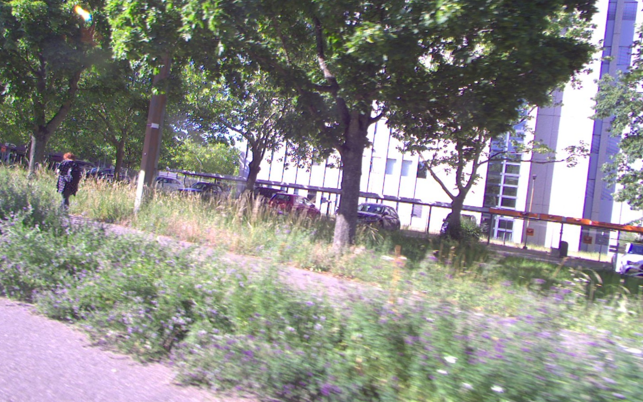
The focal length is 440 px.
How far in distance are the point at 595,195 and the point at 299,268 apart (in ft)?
156

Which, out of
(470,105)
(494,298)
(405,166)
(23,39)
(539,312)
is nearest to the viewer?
(539,312)

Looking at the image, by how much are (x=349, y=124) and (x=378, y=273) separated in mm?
3270

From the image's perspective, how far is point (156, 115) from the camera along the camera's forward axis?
12.0 meters

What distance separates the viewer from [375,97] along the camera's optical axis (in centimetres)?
879

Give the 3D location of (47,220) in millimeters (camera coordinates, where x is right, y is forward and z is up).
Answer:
(-3755, 5721, -257)

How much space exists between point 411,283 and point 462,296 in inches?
31.6

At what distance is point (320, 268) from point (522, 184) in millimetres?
42252

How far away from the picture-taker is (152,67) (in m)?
8.04

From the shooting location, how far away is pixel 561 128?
45812 mm

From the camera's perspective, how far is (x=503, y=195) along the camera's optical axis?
5057cm

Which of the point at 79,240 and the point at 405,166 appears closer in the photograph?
the point at 79,240

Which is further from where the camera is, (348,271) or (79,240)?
(348,271)

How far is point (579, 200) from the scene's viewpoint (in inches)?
1781

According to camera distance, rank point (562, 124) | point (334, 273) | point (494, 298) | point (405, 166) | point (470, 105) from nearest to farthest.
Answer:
point (494, 298), point (334, 273), point (470, 105), point (562, 124), point (405, 166)

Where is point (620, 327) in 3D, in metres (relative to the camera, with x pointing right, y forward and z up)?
(4.09, 6.37, -1.66)

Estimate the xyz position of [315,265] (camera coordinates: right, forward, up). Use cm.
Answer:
(-12, 832, -118)

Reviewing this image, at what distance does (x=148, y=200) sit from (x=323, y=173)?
42.1m

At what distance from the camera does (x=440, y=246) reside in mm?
18124

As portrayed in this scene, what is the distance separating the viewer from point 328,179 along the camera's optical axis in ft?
175

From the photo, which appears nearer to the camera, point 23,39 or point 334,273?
point 334,273

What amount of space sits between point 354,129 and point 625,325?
5.56 metres

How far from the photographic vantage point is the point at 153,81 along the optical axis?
39.5 feet
